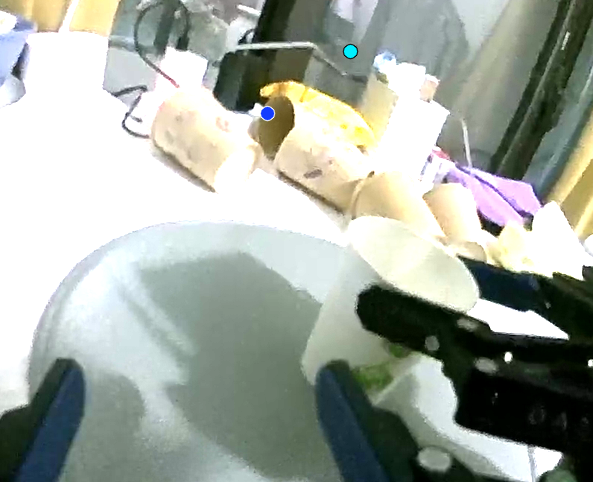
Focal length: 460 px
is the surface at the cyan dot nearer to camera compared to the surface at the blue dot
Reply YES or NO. NO
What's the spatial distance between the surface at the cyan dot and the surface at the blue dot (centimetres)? 33.7 centimeters
